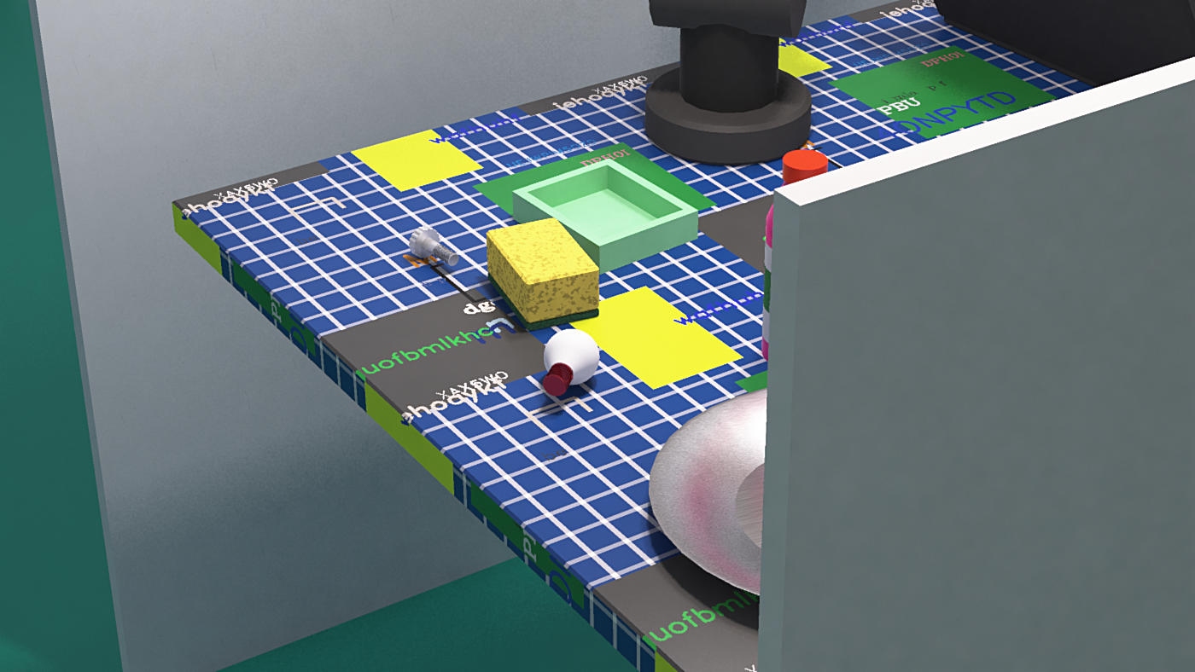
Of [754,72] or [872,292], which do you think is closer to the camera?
[872,292]

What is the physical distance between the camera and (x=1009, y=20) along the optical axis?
2032 mm

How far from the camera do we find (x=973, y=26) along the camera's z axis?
2.096 meters

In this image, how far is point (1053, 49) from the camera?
2011 mm

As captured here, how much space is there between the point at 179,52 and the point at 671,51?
1.776ft

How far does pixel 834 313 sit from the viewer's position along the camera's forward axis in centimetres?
111.4

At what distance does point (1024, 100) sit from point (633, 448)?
24.98 inches

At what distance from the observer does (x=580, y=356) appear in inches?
61.85

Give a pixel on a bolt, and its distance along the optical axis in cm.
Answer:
(430,246), 173.6 cm

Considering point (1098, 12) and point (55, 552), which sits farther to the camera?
point (55, 552)

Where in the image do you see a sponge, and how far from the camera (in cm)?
(543,274), 164.5 cm

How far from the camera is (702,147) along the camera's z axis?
1874 mm

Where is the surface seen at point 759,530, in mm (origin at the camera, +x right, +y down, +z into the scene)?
(100, 120, 1439)

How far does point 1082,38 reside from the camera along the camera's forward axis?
195.7 centimetres

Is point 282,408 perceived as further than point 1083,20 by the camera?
Yes

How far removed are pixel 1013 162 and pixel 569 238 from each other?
0.596 m

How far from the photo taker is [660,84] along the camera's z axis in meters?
1.934

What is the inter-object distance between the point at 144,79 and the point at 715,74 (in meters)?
0.521

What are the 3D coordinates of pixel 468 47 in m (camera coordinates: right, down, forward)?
(-0.123, -0.275, 2.218)
